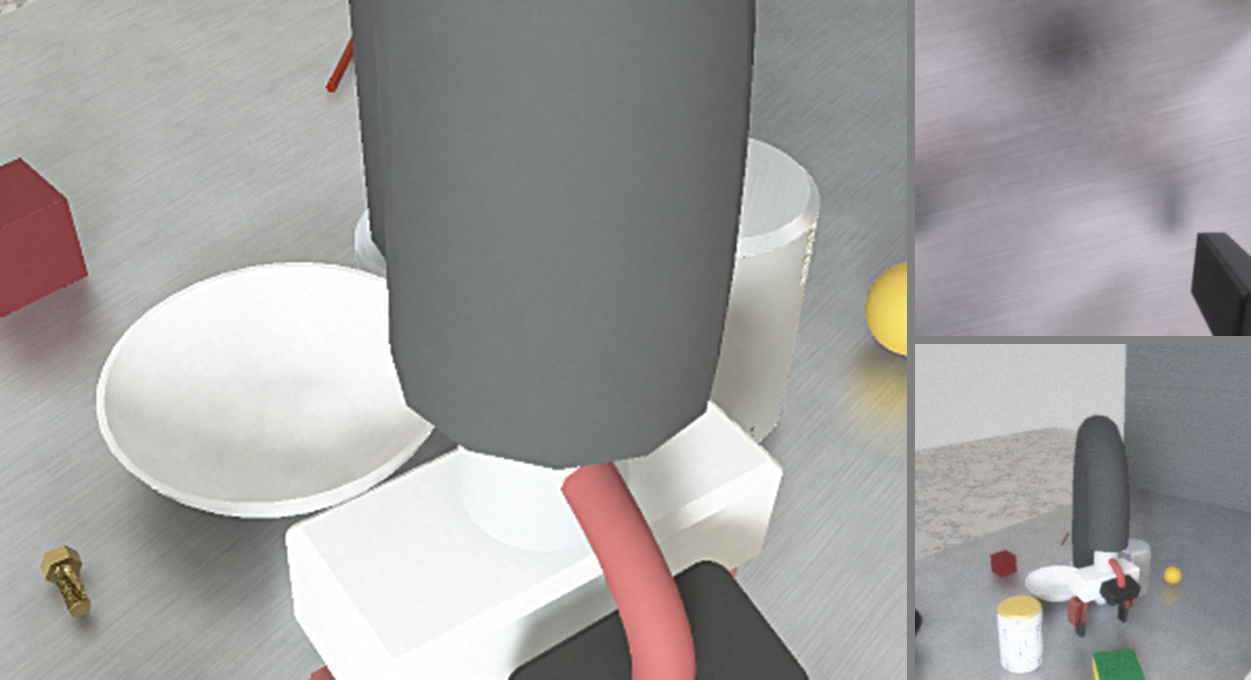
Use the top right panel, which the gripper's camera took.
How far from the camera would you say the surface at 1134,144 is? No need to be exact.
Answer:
About 12 centimetres
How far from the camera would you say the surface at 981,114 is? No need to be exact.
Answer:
About 11 centimetres
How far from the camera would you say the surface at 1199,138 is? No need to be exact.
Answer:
About 12 centimetres
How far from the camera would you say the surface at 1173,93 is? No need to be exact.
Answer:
About 11 centimetres
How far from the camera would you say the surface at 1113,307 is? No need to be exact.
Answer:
About 13 centimetres
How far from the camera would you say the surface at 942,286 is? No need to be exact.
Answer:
About 13 centimetres
